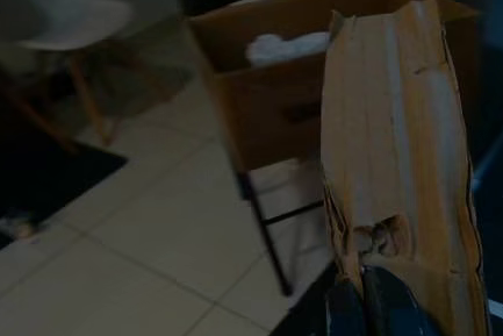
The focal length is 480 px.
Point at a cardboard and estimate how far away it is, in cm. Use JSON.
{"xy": [393, 143], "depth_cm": 12.9}
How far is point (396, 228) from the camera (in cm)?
12.0
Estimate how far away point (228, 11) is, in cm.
89.1
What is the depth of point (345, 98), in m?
0.140
